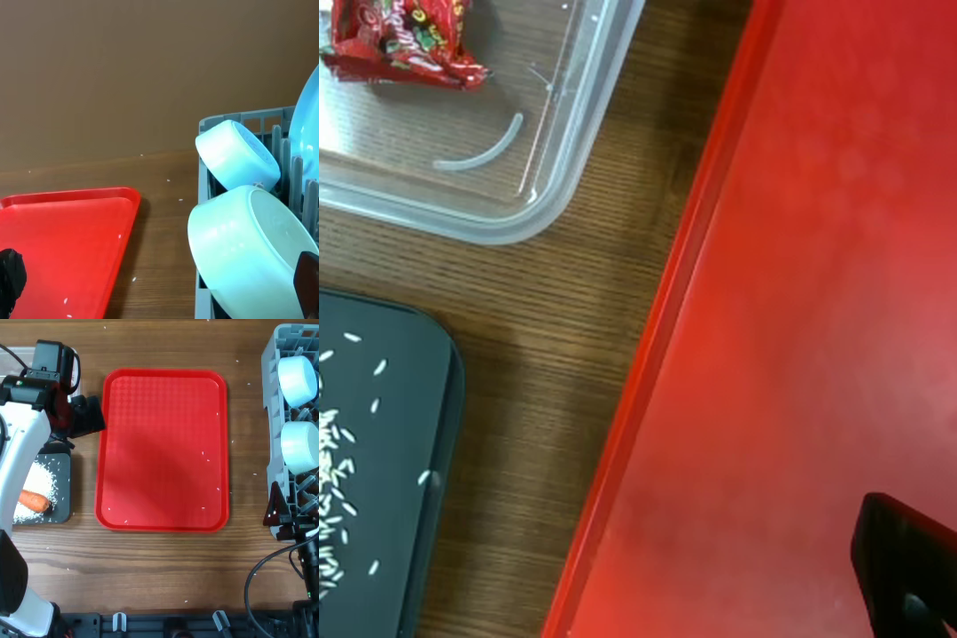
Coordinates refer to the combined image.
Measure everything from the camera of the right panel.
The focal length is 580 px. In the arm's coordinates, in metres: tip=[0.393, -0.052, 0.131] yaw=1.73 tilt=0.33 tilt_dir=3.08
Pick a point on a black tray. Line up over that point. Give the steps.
Black tray: pixel (393, 357)
Going straight down, the gripper lands at: (551, 356)
Gap right in the image ≈ -0.062 m
Gap up in the image ≈ 0.001 m
Image right, in the arm's axes = (cos(yaw), sin(yaw)) = (cos(1.73), sin(1.73)) = (-0.159, 0.987)
Image up, in the arm's axes = (-sin(yaw), cos(yaw)) = (-0.987, -0.159)
Move = gap right × image right + gap up × image up = -0.062 × (-0.159, 0.987) + 0.001 × (-0.987, -0.159) = (0.009, -0.061) m
Goal = tip + move = (0.393, -0.052) + (0.009, -0.061) = (0.402, -0.113) m
Length of the move = √(0.009² + (-0.061)²) = 0.062 m
Lined up already (within 0.02 m)? 0.062 ≥ 0.02, so no
